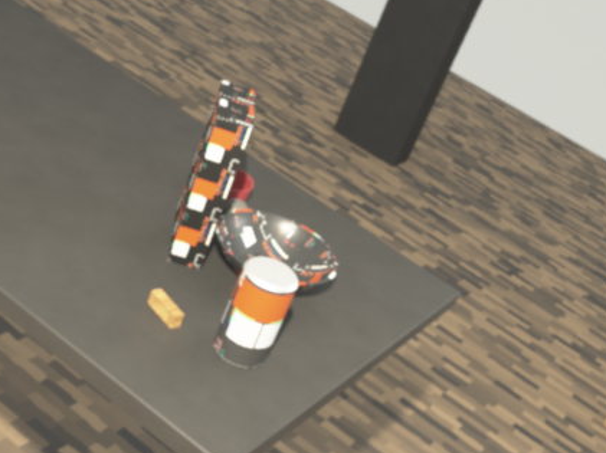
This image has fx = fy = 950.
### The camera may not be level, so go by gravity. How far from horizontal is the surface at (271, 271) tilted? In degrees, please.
0°.

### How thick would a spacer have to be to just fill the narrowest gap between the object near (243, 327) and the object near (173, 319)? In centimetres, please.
4.5 centimeters.

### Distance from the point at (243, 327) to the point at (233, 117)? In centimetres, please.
26.7 centimeters.

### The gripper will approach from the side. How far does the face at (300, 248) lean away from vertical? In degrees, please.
43°.

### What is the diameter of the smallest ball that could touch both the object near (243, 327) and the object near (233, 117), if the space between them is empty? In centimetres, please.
13.3 centimeters.

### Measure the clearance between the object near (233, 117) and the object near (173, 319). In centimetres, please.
9.9 centimeters.

